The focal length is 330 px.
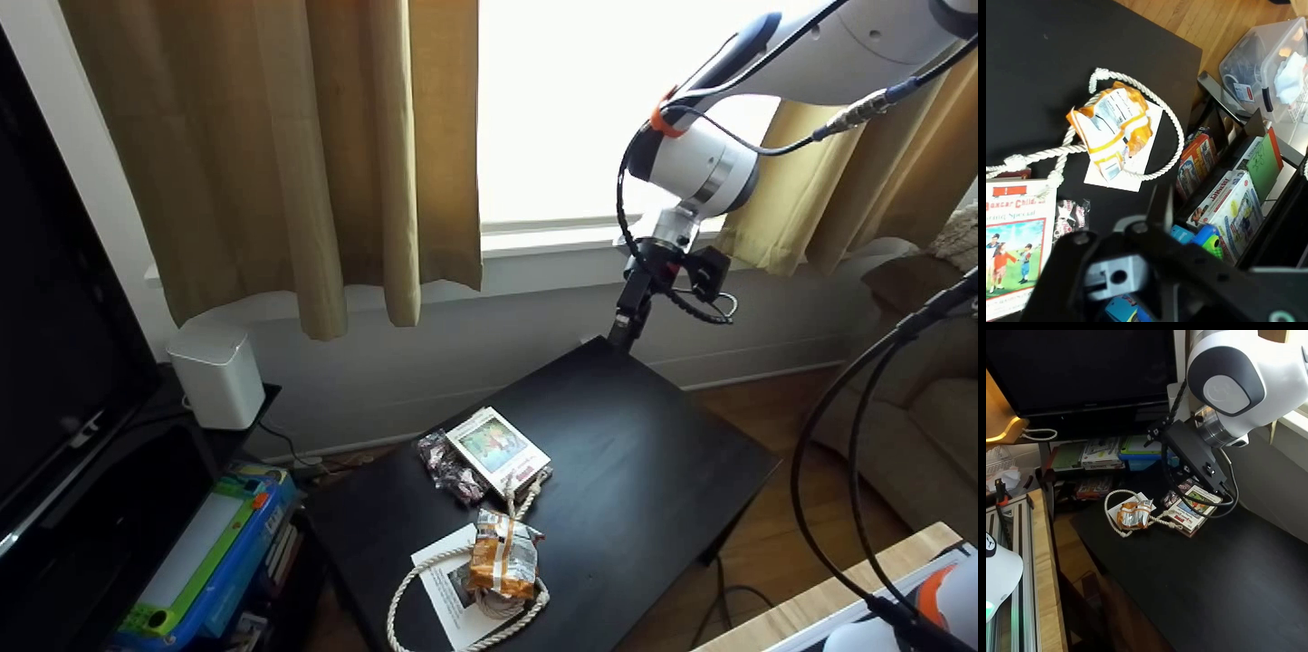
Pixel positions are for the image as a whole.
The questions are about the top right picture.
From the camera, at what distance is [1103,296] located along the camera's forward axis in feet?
0.378

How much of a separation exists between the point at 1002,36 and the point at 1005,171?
0.576ft

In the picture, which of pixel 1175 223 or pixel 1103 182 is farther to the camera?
pixel 1175 223

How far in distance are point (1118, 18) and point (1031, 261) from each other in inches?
15.91

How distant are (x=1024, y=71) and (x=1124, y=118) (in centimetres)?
15.2

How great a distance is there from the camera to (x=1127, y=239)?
0.371 ft

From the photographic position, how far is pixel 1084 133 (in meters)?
0.499

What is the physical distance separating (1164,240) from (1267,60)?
136.2cm

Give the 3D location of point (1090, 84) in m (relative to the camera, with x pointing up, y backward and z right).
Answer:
(0.122, -0.546, -0.088)

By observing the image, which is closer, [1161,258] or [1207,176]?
[1161,258]

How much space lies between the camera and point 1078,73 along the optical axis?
1.764ft

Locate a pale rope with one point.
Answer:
(1180,139)

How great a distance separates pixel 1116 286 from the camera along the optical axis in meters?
0.117

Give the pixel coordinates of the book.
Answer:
(997, 254)

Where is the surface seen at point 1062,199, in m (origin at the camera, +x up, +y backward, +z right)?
(-0.064, -0.568, -0.136)

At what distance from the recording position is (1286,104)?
4.664 ft

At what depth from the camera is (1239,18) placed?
5.105 feet

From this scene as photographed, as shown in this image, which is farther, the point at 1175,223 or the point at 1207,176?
the point at 1207,176

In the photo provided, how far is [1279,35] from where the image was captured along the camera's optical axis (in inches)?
54.40
